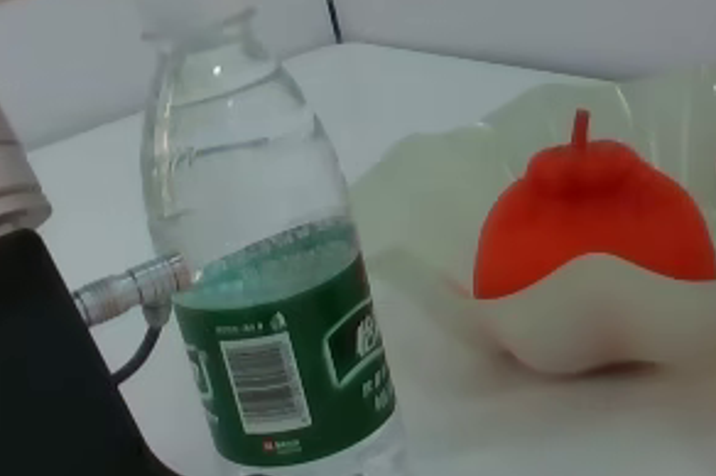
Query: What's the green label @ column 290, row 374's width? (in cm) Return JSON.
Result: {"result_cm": 6}
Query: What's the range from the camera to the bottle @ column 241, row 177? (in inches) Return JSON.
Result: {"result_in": 17}
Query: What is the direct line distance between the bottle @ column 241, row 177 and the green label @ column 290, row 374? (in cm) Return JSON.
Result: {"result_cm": 6}
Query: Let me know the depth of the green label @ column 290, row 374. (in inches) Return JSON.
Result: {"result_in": 17}
